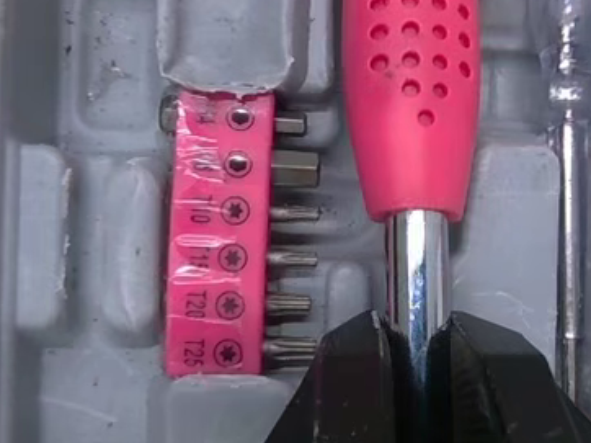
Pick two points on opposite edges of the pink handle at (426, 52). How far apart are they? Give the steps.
Actual size ≈ 2.1 cm
Edge pixels: (343, 52), (479, 52)
Size in pixels = 479 - 343 = 136 px
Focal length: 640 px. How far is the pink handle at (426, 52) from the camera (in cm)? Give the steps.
Depth = focal length · actual size / size in pixels = 640 · 2.1 / 136 = 9.9 cm
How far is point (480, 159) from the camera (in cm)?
10.8
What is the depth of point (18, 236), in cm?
10.3
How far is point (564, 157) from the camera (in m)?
0.11
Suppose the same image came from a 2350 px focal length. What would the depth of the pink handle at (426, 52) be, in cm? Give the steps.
Depth = focal length · actual size / size in pixels = 2350 · 2.1 / 136 = 36.3 cm
